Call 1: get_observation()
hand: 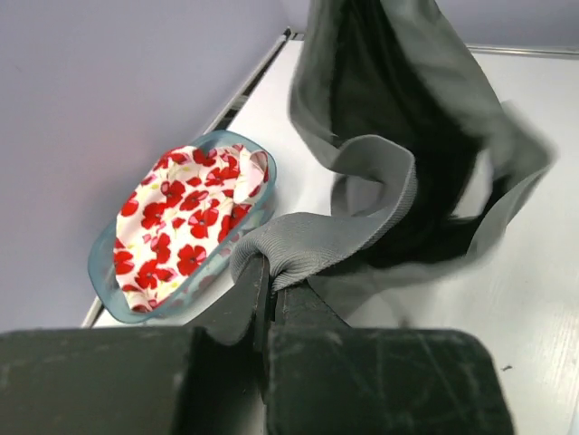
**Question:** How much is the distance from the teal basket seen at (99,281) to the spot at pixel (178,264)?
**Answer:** Approximately 0.131 m

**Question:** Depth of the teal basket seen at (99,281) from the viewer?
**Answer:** Approximately 0.601 m

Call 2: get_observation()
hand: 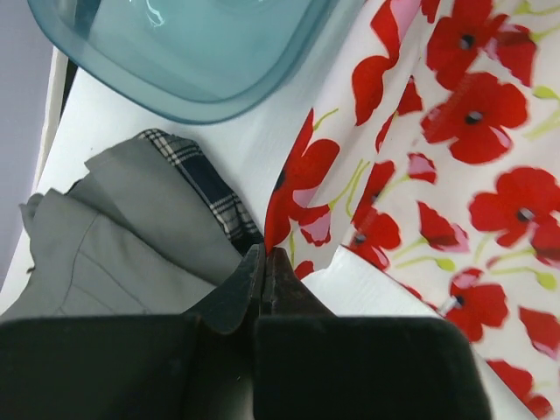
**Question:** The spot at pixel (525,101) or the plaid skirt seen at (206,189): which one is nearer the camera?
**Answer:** The spot at pixel (525,101)

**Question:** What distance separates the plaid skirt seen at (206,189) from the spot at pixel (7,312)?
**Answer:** Approximately 0.225 m

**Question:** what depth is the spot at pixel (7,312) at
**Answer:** Approximately 0.316 m

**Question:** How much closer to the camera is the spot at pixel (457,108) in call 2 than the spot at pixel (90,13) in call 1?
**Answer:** 0.305 m

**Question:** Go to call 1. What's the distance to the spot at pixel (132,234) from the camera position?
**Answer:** Approximately 0.672 m

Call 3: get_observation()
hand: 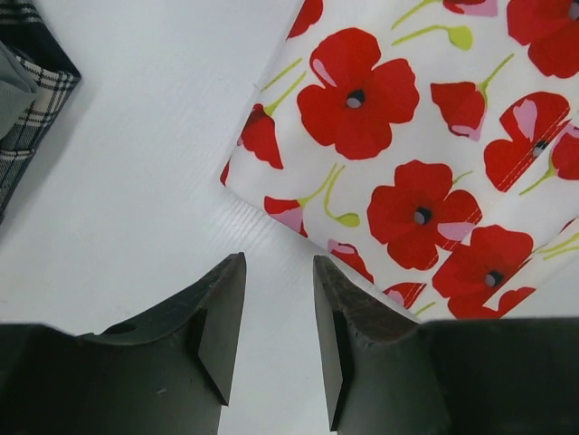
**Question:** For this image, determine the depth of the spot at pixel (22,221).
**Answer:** Approximately 0.259 m

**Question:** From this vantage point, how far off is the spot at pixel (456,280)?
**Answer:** Approximately 0.200 m

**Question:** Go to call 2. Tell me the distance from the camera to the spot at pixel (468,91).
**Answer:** Approximately 0.233 m

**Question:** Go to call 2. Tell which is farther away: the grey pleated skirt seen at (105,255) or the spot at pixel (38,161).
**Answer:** The spot at pixel (38,161)

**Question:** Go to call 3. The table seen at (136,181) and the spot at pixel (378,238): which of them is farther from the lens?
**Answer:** The table seen at (136,181)

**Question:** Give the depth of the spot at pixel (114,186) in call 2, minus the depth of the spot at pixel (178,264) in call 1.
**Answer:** -0.366 m

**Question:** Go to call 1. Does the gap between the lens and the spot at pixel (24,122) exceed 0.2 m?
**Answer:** Yes

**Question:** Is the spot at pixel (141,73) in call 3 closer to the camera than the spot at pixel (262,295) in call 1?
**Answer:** No

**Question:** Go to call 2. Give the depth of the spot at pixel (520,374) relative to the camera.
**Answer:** Approximately 0.257 m

